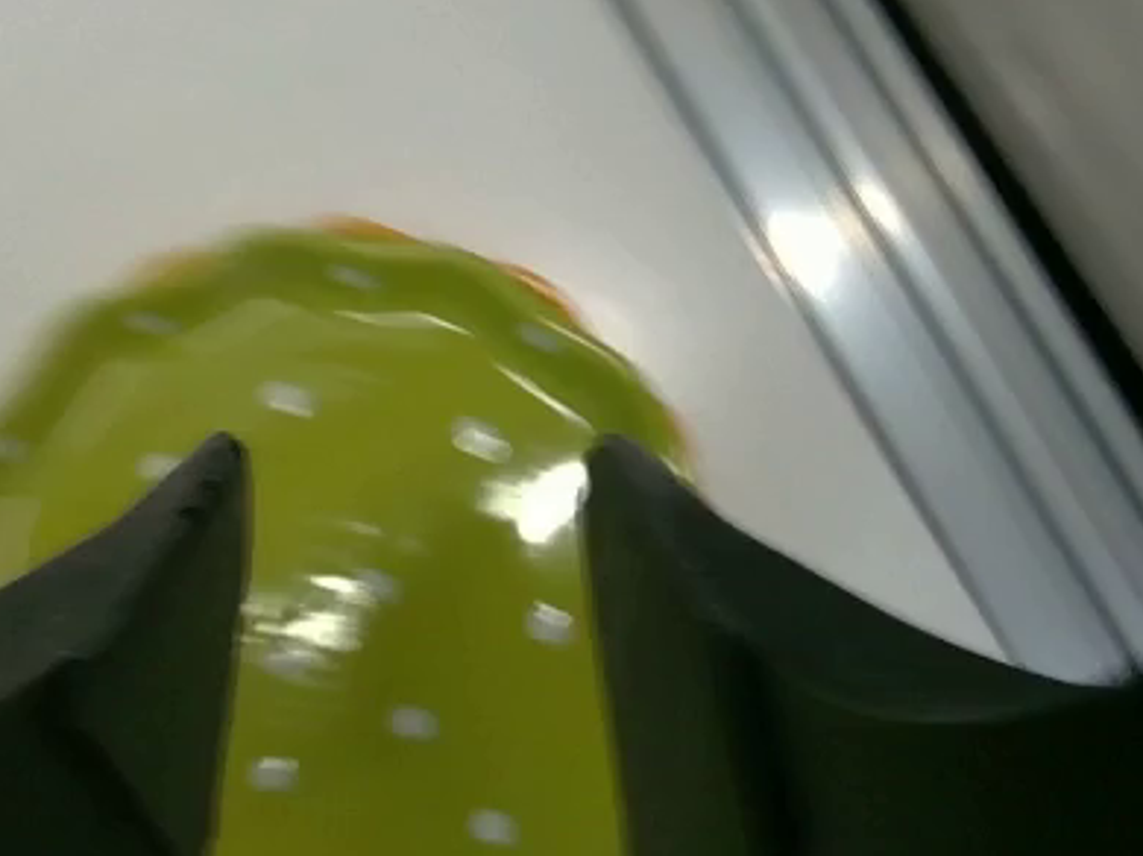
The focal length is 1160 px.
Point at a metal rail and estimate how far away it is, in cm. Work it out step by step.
Location: (857, 247)
Opposite edges: (710, 162), (902, 44)
Size in the image = sqrt((902 - 710)^2 + (162 - 44)^2) = 225 px
Real size ≈ 6.6 cm
Depth = focal length * real size / size in the image = 1160 * 6.6 / 225 = 34.0 cm
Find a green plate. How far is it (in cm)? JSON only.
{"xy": [400, 743], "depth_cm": 27.0}
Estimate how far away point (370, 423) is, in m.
0.282
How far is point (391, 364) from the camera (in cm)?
28.4
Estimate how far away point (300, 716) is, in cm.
27.1
